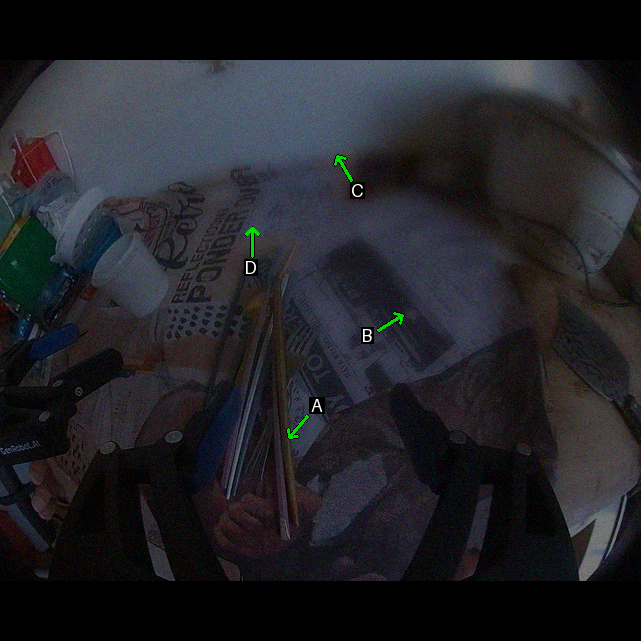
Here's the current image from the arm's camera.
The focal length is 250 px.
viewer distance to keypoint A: 19 centimetres
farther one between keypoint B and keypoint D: keypoint D
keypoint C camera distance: 34 centimetres
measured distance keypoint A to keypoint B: 15 centimetres
